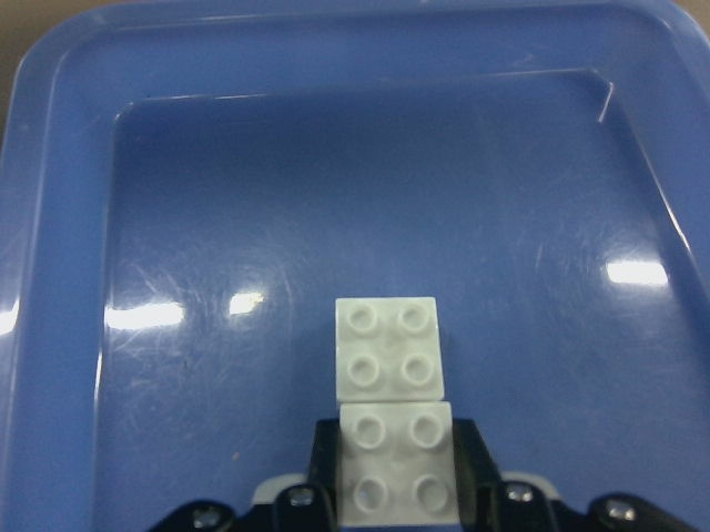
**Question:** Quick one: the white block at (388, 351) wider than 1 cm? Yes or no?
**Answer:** Yes.

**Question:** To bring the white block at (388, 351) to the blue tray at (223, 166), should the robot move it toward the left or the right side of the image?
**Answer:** Left.

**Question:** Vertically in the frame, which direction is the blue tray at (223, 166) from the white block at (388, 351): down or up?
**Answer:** Up.

